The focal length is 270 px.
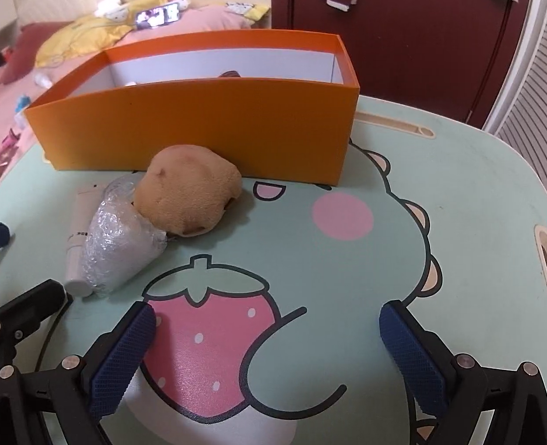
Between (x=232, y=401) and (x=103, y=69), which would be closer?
(x=232, y=401)

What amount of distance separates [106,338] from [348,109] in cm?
14.2

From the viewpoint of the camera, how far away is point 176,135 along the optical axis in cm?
14.5

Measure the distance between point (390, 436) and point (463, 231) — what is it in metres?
0.132

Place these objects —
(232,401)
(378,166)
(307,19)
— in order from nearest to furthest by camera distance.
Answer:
(232,401) < (378,166) < (307,19)

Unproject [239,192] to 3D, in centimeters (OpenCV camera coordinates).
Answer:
(-1.8, -1.5, 14.0)

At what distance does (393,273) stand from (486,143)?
0.733ft

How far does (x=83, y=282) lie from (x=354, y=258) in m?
0.136

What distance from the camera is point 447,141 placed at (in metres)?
0.211

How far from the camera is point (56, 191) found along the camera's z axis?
0.541ft

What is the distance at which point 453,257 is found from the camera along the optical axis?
0.135m

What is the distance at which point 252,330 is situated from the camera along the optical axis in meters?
0.111

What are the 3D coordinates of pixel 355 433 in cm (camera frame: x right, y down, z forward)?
(3.4, 8.5, 8.1)

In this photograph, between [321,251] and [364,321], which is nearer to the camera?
[364,321]

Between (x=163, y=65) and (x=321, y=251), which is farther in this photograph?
(x=163, y=65)

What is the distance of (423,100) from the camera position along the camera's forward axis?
0.757 meters

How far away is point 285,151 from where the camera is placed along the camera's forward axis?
0.147 metres

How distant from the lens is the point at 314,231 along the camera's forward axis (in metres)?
0.144

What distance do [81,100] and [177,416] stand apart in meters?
0.179

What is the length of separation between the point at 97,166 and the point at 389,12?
0.852 m

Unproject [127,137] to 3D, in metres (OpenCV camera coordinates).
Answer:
(-0.092, -0.054, 0.148)

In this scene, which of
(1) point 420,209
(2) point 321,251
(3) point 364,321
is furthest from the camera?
(1) point 420,209

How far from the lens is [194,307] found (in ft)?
0.378
